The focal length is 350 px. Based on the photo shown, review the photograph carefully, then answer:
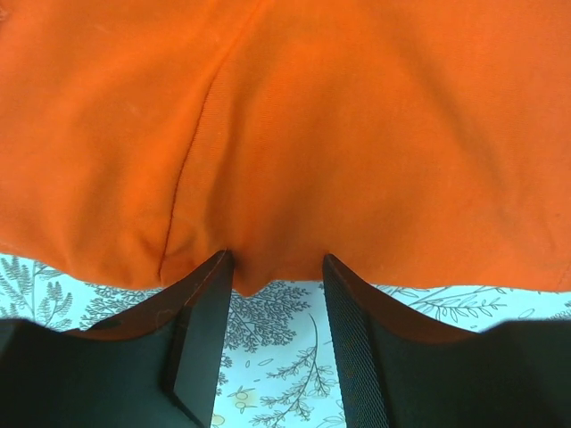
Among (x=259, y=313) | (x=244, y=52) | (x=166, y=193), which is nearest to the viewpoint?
(x=244, y=52)

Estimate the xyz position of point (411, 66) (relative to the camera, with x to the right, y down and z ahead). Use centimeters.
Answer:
(4.3, -4.9, 11.2)

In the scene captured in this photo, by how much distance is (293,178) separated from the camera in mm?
132

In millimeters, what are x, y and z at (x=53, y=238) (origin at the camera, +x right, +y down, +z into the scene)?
(-93, 9, 142)

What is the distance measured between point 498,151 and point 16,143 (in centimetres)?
17.5

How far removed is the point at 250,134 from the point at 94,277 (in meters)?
0.093

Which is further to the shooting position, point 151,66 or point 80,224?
point 80,224

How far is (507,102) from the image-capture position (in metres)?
0.116

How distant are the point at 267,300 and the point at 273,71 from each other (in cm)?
10.0

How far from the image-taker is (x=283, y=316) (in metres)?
0.169

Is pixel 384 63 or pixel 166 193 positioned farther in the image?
pixel 166 193

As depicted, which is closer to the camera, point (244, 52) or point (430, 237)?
point (244, 52)

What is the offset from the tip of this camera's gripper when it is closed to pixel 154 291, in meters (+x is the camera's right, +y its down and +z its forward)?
(-0.056, 0.017, 0.013)

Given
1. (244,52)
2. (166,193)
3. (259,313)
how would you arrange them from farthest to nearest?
(259,313)
(166,193)
(244,52)

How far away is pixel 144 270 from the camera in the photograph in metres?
0.150

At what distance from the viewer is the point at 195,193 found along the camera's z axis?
134 millimetres

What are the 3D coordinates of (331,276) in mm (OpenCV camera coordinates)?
(19, 21, 123)

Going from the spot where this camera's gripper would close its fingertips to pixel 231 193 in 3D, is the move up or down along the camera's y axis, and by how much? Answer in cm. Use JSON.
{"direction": "up", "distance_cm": 2.7}

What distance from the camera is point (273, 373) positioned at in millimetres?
190

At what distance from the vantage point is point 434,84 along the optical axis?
0.375ft

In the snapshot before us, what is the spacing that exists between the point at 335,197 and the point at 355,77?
44mm

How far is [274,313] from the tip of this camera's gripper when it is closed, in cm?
3.4

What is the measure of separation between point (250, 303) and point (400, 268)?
70 millimetres

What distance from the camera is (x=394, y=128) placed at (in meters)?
0.122

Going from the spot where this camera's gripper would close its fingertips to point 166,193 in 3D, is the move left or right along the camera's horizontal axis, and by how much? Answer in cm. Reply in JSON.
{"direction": "left", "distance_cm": 4.2}

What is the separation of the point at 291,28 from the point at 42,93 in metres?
0.087

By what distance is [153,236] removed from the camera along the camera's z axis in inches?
5.68
